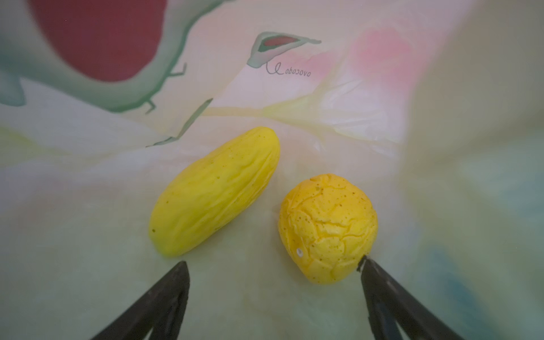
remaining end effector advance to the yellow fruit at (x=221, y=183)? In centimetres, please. 6.3 cm
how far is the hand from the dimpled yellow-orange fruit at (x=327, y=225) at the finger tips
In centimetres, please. 4.7 cm
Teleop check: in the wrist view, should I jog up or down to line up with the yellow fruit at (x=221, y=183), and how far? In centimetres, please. 0.9 cm up
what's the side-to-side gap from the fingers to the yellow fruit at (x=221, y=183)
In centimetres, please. 3.8 cm to the left
